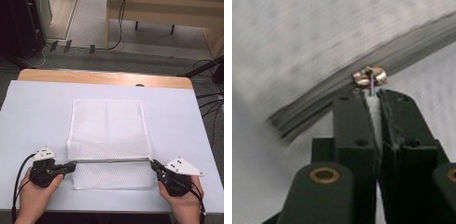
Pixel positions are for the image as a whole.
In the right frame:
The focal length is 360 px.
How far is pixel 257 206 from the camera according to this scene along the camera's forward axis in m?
0.12

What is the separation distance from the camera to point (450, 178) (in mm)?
70

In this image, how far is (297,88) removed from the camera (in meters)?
0.12

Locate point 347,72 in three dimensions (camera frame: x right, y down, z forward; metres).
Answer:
(0.001, -0.014, 0.126)

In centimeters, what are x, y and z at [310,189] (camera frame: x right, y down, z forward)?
(-0.6, 1.5, 6.7)

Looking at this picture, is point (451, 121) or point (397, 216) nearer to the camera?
point (397, 216)

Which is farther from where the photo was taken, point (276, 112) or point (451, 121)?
point (451, 121)

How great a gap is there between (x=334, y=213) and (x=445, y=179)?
0.076 ft

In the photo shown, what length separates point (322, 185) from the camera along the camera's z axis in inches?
2.70

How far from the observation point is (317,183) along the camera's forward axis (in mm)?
69

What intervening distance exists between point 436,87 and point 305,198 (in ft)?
0.40

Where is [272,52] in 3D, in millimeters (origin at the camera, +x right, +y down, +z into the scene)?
(-28, -24, 141)

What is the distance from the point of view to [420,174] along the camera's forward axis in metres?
0.08

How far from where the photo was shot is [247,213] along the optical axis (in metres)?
0.12

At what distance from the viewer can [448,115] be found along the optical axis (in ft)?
0.56

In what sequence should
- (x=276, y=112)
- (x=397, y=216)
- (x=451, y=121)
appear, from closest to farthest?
(x=397, y=216), (x=276, y=112), (x=451, y=121)

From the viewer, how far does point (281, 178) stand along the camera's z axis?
12.3 cm

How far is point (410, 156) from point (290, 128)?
50mm

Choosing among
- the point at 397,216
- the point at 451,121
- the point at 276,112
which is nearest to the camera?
the point at 397,216

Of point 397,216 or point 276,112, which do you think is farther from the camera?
point 276,112

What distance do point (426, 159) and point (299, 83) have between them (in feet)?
0.20
